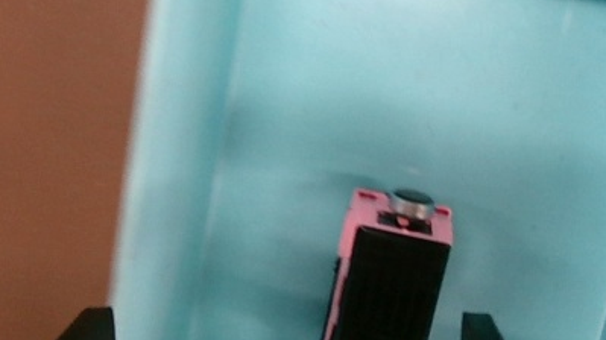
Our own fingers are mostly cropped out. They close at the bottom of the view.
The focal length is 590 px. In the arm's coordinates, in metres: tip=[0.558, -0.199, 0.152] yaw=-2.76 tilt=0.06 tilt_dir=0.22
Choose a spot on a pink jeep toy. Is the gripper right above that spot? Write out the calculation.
Pink jeep toy: at (397, 236)
Going straight down, the gripper lands at: (325, 194)
Offset right in the picture ~ 0.036 m
Offset up in the picture ~ -0.007 m
Picture right, in the arm's axes = (cos(yaw), sin(yaw)) = (cos(-2.76), sin(-2.76)) = (-0.928, -0.372)
Picture up, in the arm's axes = (-sin(yaw), cos(yaw)) = (0.372, -0.928)
Move = offset right * picture right + offset up * picture up = 0.036 * (-0.928, -0.372) + (-0.007) * (0.372, -0.928) = (-0.036, -0.007) m
Target = tip + move = (0.558, -0.199) + (-0.036, -0.007) = (0.522, -0.206) m
Length of the move = sqrt((-0.036)**2 + (-0.007)**2) = 0.037 m
Lined up (within 0.02 m)? 0.037 >= 0.02, so no
